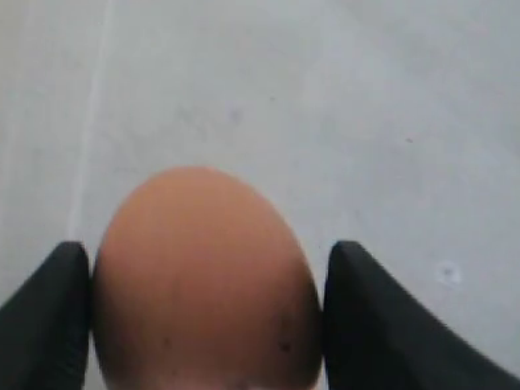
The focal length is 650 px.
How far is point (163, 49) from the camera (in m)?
0.204
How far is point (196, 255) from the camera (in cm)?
10.7
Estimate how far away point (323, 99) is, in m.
0.201
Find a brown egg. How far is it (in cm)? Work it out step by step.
Location: (207, 308)
Opposite edges: (95, 313), (319, 313)
Apparent span = 319 − 95 = 224 px
True span ≈ 3.8 cm
Depth = focal length × true span ÷ apparent span = 650 × 3.8 ÷ 224 = 11.0 cm
